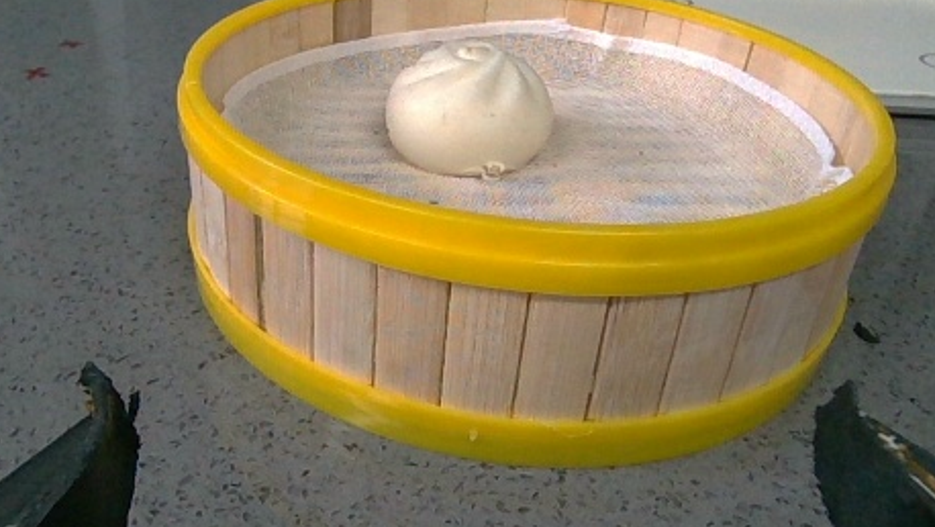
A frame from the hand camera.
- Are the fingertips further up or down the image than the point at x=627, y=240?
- down
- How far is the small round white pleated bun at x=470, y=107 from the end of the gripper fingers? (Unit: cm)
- 18.3 centimeters
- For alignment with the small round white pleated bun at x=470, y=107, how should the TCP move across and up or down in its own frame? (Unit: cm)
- 1.6 centimeters right and 2.2 centimeters down
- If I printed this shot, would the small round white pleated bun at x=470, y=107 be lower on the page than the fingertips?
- no
